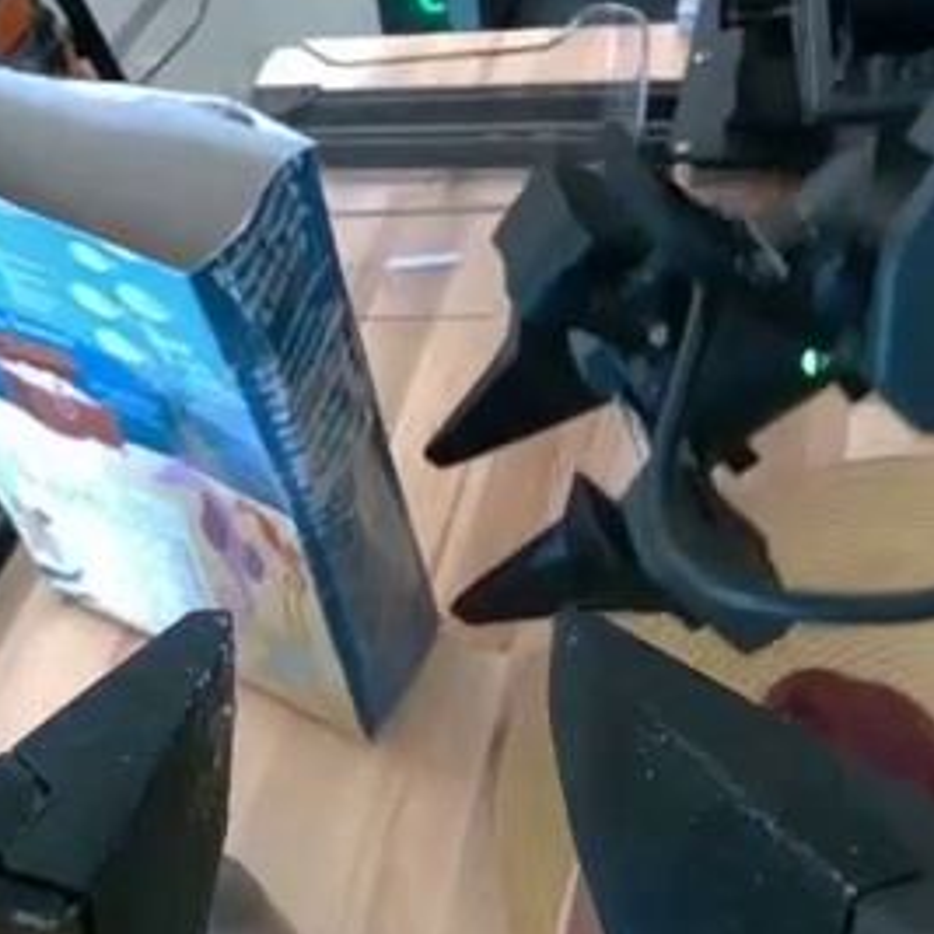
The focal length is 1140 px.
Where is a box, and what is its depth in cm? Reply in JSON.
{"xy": [141, 386], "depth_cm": 38.2}
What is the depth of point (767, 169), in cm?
71.1
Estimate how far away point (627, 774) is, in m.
0.086
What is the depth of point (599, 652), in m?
0.096
